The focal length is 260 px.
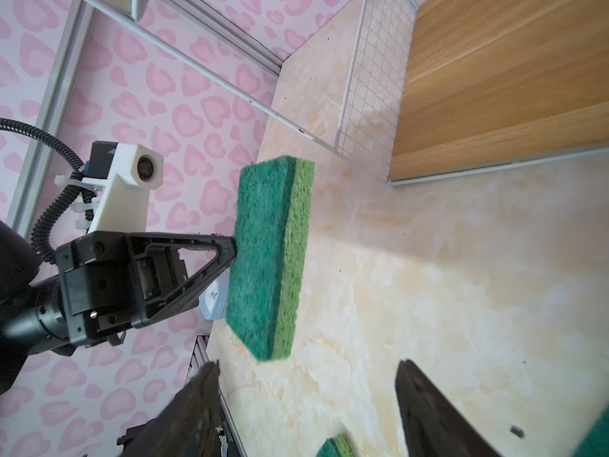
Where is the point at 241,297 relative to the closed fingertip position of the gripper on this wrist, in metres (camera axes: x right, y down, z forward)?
(-0.044, -0.006, 0.087)

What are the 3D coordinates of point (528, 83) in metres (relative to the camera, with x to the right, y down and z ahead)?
(0.157, -0.096, 0.179)

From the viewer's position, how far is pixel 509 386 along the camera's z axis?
0.160 metres

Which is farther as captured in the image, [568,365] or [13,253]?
[13,253]

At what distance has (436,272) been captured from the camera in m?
0.214

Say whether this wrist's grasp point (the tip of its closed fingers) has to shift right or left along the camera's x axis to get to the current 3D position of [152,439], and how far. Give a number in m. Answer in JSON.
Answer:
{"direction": "left", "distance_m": 0.036}

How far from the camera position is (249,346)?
6.35 inches

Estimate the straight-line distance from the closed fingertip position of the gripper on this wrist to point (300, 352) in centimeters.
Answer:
26.0

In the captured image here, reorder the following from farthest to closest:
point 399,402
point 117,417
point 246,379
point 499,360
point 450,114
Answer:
point 117,417 > point 246,379 > point 450,114 > point 499,360 > point 399,402

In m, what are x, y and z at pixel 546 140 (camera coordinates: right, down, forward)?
(0.155, -0.053, 0.163)

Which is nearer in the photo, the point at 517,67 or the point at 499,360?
the point at 499,360

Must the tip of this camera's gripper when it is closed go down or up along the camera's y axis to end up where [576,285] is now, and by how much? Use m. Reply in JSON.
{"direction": "up", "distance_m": 0.021}

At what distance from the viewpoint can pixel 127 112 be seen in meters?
0.573

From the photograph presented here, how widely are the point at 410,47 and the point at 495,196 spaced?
189mm

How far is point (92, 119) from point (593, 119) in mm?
747

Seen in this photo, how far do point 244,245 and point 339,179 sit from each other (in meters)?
0.199

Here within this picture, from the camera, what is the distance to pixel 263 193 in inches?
6.78

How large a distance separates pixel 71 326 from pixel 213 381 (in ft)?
0.463

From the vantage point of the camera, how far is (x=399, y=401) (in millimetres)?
90

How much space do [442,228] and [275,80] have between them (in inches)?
26.98

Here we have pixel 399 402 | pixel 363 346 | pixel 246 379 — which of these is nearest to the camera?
pixel 399 402

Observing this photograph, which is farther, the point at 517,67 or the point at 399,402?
the point at 517,67

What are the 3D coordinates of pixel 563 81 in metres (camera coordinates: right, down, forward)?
(0.165, -0.088, 0.162)

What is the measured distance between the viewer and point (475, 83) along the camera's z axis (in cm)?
21.0

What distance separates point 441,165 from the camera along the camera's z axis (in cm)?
22.0

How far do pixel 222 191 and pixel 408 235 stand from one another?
566 mm

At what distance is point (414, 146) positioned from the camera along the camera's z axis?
9.67 inches
